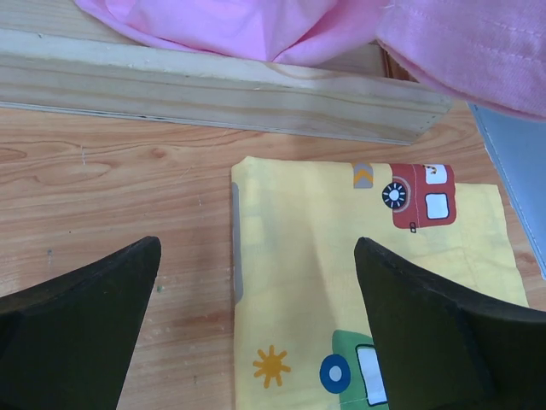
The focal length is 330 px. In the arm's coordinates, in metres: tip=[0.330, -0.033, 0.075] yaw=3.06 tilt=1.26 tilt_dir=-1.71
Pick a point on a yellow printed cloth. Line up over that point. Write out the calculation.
Yellow printed cloth: at (305, 354)
Going straight down, the gripper lands at: (246, 265)
Gap right in the image ≈ 0.033 m
Gap up in the image ≈ -0.046 m
Image right, in the arm's axes = (cos(yaw), sin(yaw)) = (cos(3.06), sin(3.06)) = (-0.997, 0.082)
Image up, in the arm's axes = (-sin(yaw), cos(yaw)) = (-0.082, -0.997)
Move = gap right × image right + gap up × image up = 0.033 × (-0.997, 0.082) + (-0.046) × (-0.082, -0.997) = (-0.029, 0.049) m
Target = tip + move = (0.330, -0.033) + (-0.029, 0.049) = (0.301, 0.016) m
Length of the move = √((-0.029)² + 0.049²) = 0.057 m
Lined up to begin with (within 0.02 m)? 0.057 ≥ 0.02, so no
